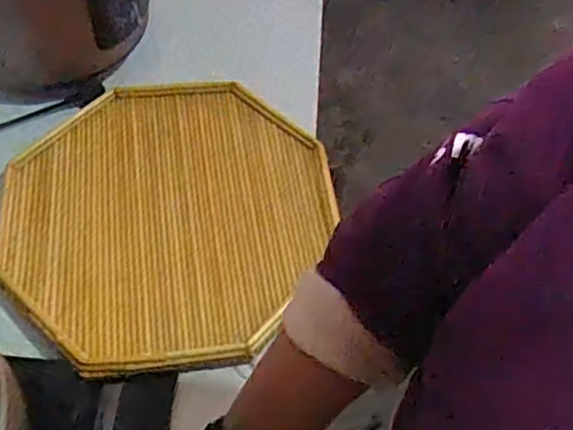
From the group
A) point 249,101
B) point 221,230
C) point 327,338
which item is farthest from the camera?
point 249,101

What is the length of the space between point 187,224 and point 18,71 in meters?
0.32

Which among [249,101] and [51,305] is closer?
[51,305]

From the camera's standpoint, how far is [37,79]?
0.86 meters

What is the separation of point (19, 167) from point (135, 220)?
0.523 feet

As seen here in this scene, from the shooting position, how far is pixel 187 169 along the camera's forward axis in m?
0.82

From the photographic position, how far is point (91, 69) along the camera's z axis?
0.86m

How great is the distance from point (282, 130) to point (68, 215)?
0.29 metres

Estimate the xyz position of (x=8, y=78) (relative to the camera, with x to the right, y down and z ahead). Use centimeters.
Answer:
(-38.3, -18.8, 85.6)

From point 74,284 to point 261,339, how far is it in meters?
0.22

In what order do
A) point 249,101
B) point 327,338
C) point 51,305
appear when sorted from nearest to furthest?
point 327,338
point 51,305
point 249,101

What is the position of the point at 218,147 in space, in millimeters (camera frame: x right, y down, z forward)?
(-91, -90, 838)

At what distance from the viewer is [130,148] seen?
82.8cm

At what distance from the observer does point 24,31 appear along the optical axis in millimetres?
808

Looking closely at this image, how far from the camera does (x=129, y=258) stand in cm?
74.9

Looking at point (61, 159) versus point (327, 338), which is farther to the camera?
point (61, 159)

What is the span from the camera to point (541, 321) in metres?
0.27

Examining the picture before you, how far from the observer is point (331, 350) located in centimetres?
41.0

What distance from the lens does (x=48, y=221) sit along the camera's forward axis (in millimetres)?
745

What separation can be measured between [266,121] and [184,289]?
257 millimetres

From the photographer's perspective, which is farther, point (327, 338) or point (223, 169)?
point (223, 169)

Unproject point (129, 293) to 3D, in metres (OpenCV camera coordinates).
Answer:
(-0.180, 0.089, 0.718)

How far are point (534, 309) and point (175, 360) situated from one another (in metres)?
0.46
